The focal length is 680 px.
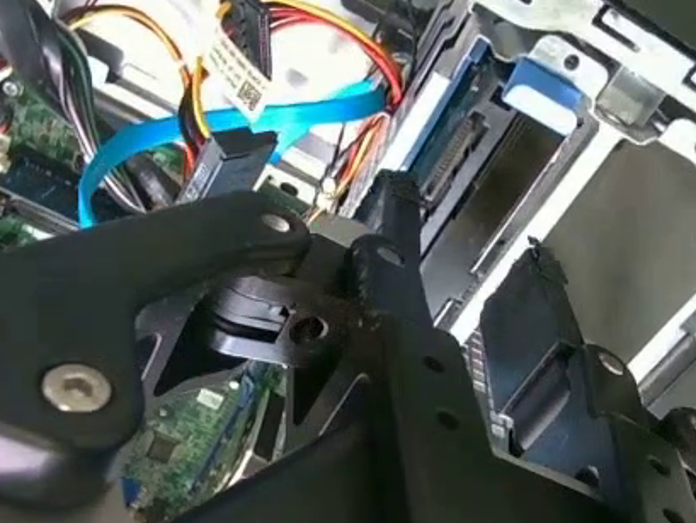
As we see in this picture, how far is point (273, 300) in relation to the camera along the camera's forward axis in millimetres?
103

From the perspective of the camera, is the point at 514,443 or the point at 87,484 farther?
the point at 514,443

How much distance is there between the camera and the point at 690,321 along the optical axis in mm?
155

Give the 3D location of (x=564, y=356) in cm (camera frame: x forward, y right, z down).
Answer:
(12.0, 3.9, 1.7)

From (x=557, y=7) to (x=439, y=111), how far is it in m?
0.043

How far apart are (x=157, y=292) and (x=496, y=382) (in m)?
0.072

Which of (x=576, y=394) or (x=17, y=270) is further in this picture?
(x=576, y=394)

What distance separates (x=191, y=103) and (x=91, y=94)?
9.7 cm

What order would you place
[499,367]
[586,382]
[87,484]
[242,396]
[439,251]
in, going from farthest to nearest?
[242,396] → [439,251] → [499,367] → [586,382] → [87,484]

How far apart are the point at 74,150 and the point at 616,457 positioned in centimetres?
29.3

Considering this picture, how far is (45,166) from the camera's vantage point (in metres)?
0.321

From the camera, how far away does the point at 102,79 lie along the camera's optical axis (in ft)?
1.027

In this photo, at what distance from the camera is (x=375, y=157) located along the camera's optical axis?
0.698 ft

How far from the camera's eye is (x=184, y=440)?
1.341 feet

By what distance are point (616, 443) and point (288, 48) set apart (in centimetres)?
25.2

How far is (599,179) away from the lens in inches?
11.37

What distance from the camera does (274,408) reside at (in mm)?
343

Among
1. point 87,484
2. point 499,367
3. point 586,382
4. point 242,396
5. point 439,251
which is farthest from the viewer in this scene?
point 242,396

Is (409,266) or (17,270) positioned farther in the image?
(409,266)

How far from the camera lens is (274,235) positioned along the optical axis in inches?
4.38

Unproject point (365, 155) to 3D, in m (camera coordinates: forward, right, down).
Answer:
(0.242, 0.006, -0.037)

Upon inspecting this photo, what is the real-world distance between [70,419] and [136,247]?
3.1 centimetres

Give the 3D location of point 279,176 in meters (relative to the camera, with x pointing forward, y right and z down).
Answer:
(0.326, -0.031, -0.040)
